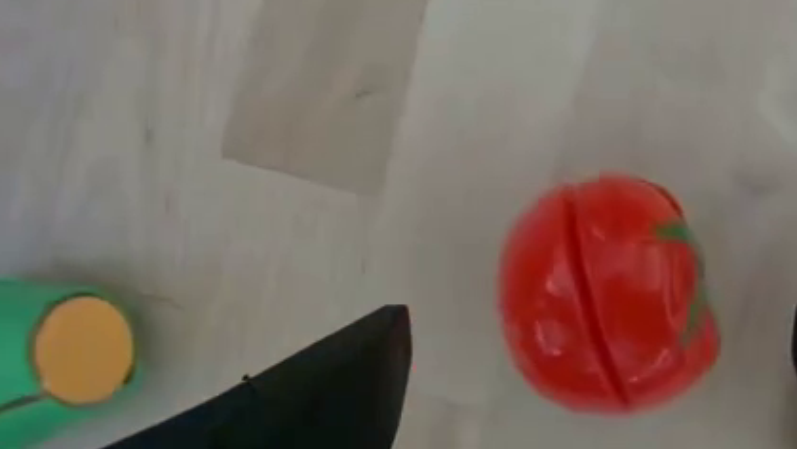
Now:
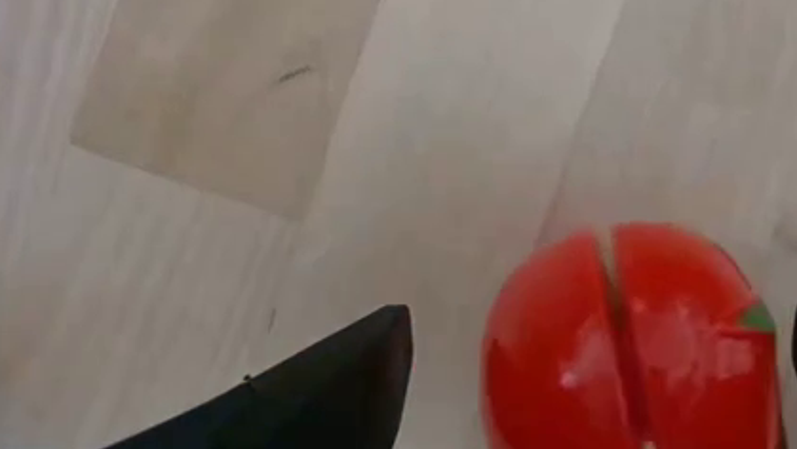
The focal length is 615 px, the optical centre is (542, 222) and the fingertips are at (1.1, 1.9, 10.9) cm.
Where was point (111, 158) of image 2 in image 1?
[249, 164]
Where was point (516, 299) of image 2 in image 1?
[513, 242]
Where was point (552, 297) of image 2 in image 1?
[534, 238]
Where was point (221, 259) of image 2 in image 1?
[326, 231]
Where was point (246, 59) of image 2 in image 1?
[332, 84]
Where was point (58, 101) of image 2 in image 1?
[212, 127]
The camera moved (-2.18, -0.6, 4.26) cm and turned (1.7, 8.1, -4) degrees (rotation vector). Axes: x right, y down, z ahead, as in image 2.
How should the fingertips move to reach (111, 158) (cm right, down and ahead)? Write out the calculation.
Same point in image 1: (249, 164)
Lens distortion: small
Without the rotation = (249, 164) rotated by (-1.7, -8.1, 4) degrees = (140, 153)
Shift in x = 140 - 111 = 29 px
Pixels from centre = 140 - 542 = -402 px
Depth = (focal length * move right - pixels from centre * move ahead) / shift = (615 * (-2.18) - (-402) * 4.26) / 29 = (-1340.7 - (-1712.52)) / 29 = 371.82 / 29 = 12.8 cm
Right of the camera = (x - centre x) * depth / focal length = (111 - 542) * 12.8 / 615 = -9.0 cm
Down from the camera = (y - centre y) * depth / focal length = (158 - 222) * 12.8 / 615 = -1.3 cm
From the fingertips = (right, down, depth) - fingertips = (-9.0, -1.3, 12.8) - (1.1, 1.9, 10.9) = (-10.1, -3.2, 1.9) cm
Would the fingertips close on that exact spot? no
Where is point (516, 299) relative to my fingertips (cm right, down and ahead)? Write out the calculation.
Same point in image 1: (513, 242)
Lens distortion: small
Without the rotation = (513, 242) rotated by (-1.7, -8.1, 4) degrees = (423, 256)
Shift in x = 423 - 516 = -93 px
Pixels from centre = 423 - 542 = -119 px
Depth = (focal length * move right - pixels from centre * move ahead) / shift = (615 * (-2.18) - (-119) * 4.26) / (-93) = (-1340.7 - (-506.94)) / (-93) = -833.76 / (-93) = 9.0 cm
Right of the camera = (x - centre x) * depth / focal length = (516 - 542) * 9.0 / 615 = -0.4 cm
Down from the camera = (y - centre y) * depth / focal length = (299 - 222) * 9.0 / 615 = 1.1 cm
From the fingertips = (right, down, depth) - fingertips = (-0.4, 1.1, 9.0) - (1.1, 1.9, 10.9) = (-1.5, -0.8, -1.9) cm
Would the fingertips close on that exact spot? maybe
